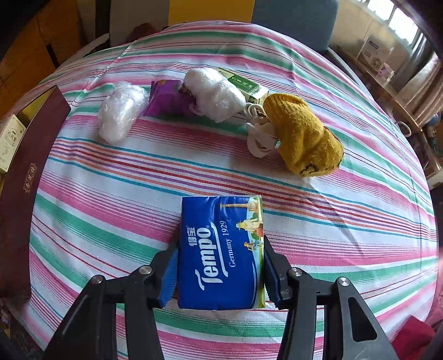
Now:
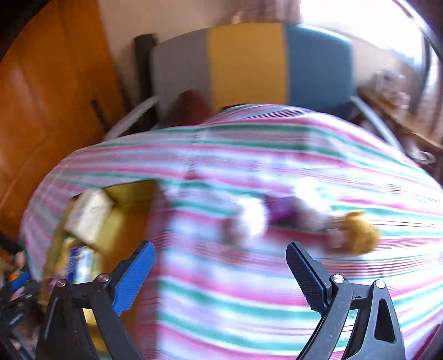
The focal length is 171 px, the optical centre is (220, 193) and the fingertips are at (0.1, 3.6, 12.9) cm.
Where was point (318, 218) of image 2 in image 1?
[221, 102]
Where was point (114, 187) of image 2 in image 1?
[28, 107]
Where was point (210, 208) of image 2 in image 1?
[98, 108]
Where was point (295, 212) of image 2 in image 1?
[190, 96]
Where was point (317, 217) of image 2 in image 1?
[220, 100]
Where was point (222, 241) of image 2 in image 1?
[96, 140]
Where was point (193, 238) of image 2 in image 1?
[68, 139]
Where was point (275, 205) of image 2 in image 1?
[158, 88]
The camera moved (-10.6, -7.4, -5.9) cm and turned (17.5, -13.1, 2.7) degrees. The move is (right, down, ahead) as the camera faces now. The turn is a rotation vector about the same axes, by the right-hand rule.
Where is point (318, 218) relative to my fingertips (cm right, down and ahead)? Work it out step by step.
In image 1: (221, 102)
Lens distortion: too large to triangulate
Depth: about 21.2 cm
Right of the camera: about 13.9 cm
Down from the camera: about 3.7 cm
From the fingertips = (right, down, depth) - fingertips = (13.9, 3.7, 21.2) - (0.1, 3.6, 12.9) = (13.8, 0.1, 8.3) cm
Would the fingertips close on that exact spot? no
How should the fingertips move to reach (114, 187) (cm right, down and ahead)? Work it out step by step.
In image 1: (28, 107)
Lens distortion: too large to triangulate
Depth: about 28.3 cm
Right of the camera: about -20.5 cm
Down from the camera: about -1.1 cm
From the fingertips = (right, down, depth) - fingertips = (-20.5, -1.1, 28.3) - (0.1, 3.6, 12.9) = (-20.6, -4.7, 15.4) cm
Would the fingertips close on that exact spot? no
